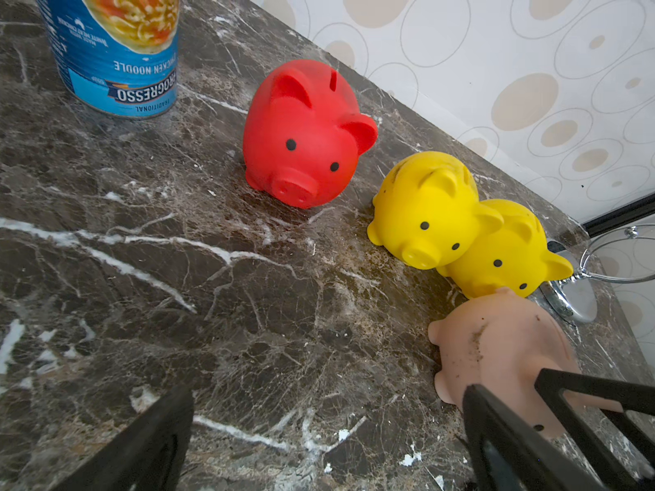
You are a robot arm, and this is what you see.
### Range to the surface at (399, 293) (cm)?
29.9cm.

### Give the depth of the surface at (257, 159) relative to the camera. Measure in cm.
21.2cm.

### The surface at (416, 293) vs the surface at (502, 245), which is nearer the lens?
The surface at (502, 245).

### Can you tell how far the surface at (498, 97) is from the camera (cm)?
51.2cm.

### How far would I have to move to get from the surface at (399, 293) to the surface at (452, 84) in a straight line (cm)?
41.1cm.

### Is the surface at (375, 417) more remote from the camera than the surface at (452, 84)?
No.

